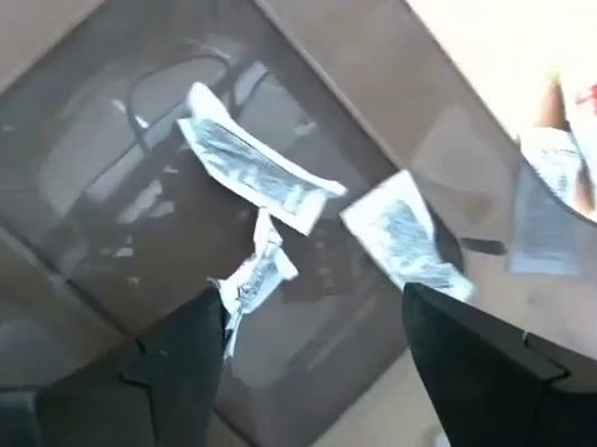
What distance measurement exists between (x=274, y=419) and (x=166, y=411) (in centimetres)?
10.7

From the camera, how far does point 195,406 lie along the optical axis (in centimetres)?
7.8

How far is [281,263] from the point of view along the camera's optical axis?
14.5 cm

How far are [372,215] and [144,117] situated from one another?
9.2cm

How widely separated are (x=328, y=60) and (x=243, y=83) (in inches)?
1.36

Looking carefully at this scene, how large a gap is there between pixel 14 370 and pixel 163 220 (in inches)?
2.92

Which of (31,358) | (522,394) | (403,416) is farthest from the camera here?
(403,416)

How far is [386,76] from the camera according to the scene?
0.161 meters

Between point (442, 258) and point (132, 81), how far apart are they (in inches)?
5.45

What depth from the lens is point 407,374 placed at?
171 mm

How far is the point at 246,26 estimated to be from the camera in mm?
147

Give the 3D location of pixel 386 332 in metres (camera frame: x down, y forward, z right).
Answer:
(0.045, 0.167, 0.036)

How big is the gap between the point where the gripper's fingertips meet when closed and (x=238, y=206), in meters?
0.055

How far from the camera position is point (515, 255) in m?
0.180

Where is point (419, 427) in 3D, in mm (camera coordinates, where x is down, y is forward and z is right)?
(88, 175, 52)

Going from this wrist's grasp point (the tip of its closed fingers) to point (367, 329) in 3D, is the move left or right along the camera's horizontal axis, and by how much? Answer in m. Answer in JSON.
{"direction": "right", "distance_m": 0.024}

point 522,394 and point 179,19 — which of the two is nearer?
point 522,394

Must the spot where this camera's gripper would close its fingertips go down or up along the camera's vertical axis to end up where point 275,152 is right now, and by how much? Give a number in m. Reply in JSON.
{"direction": "up", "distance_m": 0.047}

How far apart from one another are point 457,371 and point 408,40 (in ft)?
0.429

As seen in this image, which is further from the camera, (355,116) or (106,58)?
(355,116)

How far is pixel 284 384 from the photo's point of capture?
6.23 inches

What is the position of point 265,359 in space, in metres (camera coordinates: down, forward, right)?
(0.053, 0.156, -0.013)

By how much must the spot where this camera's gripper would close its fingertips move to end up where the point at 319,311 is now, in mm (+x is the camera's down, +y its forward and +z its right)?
(14, 50, 4)

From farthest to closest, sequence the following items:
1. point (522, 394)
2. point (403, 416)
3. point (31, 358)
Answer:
point (403, 416), point (31, 358), point (522, 394)

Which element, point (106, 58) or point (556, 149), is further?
point (556, 149)

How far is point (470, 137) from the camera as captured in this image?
17.1 cm

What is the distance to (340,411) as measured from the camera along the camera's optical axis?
16.5 centimetres
